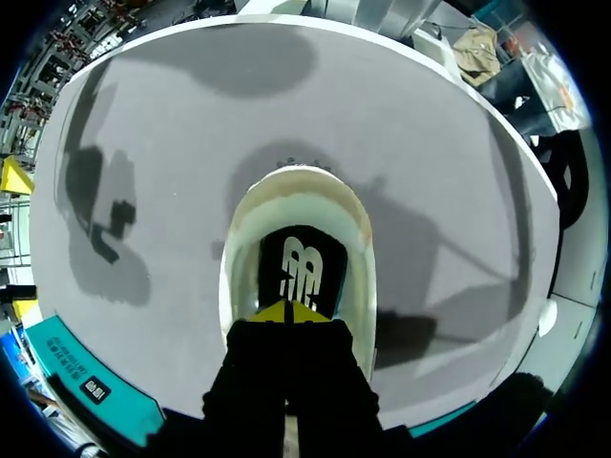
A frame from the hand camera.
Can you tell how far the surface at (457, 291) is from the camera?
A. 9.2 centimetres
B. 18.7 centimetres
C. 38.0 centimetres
B
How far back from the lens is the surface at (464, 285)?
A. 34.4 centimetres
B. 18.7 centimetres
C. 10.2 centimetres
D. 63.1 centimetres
B
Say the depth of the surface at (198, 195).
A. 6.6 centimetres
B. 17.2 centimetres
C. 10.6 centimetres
B
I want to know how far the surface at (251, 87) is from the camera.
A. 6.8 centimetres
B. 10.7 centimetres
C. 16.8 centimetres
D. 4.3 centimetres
C
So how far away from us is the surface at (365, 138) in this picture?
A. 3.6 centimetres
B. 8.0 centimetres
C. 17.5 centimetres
C
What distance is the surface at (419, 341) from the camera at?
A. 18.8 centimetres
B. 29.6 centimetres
A
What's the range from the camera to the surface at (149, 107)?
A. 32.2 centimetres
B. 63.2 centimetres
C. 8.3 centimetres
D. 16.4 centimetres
D
